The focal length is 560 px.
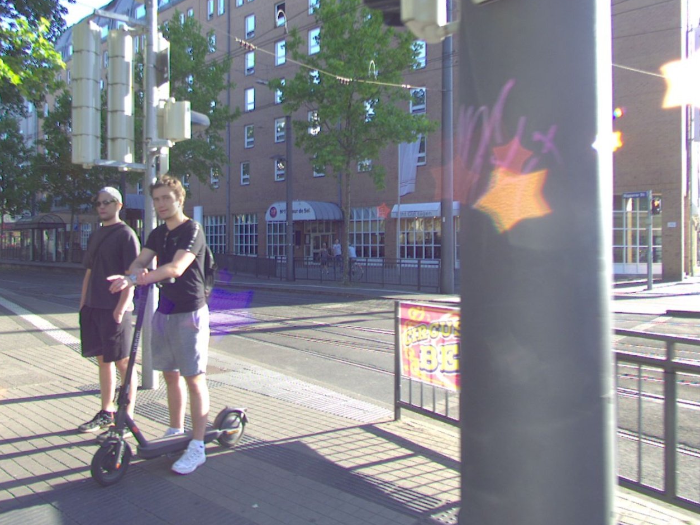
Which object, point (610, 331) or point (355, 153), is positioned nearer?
point (610, 331)

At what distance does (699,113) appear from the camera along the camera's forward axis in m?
29.4

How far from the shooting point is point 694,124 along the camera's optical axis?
29.6 metres

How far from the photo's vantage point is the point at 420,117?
60.6ft

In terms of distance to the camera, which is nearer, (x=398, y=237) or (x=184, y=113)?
(x=184, y=113)

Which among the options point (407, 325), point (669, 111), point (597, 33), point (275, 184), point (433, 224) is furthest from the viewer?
point (275, 184)

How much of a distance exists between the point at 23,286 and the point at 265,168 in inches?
923

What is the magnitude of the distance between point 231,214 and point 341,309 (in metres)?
32.3

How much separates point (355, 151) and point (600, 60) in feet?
62.0

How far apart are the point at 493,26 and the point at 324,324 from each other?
30.3 ft

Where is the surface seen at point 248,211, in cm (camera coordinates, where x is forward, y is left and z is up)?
(4204, 778, 375)

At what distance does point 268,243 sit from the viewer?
136ft

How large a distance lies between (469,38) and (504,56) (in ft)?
0.42

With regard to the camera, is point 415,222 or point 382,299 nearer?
point 382,299

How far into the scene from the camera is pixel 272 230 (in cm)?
4087

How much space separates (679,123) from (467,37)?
2716 centimetres

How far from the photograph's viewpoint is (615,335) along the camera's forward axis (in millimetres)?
9647

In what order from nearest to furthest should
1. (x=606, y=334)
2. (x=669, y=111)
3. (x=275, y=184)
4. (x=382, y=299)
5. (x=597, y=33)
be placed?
1. (x=597, y=33)
2. (x=606, y=334)
3. (x=382, y=299)
4. (x=669, y=111)
5. (x=275, y=184)

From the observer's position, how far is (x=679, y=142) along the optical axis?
24920 mm

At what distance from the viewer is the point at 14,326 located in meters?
8.82

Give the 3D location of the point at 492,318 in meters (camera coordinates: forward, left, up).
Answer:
(11.80, -2.87, -1.10)

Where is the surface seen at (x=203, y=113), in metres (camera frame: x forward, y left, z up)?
(5.64, 1.53, 1.51)

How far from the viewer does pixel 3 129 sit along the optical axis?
141 feet
